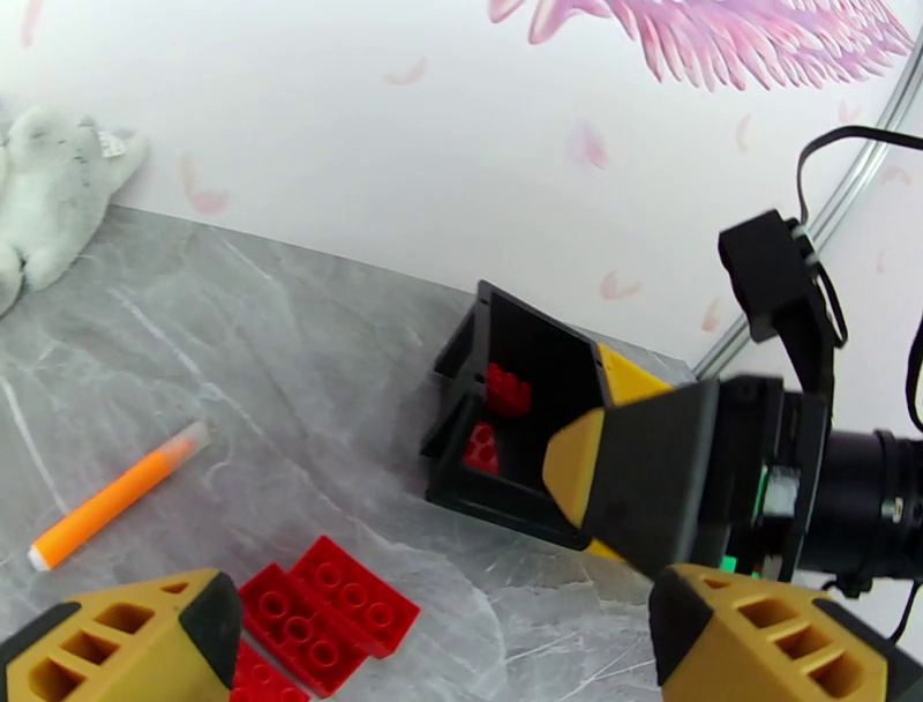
To reach the orange marker at pixel x=75, y=530, the hand has to go left.
The grey-white plush cat at pixel x=59, y=184 lies to the gripper's left.
The gripper, to aim squarely at the grey-white plush cat at pixel x=59, y=184, must move in the image up.
Along the gripper's pointing direction, the grey-white plush cat at pixel x=59, y=184 lies ahead of the fingertips by 0.19 m.
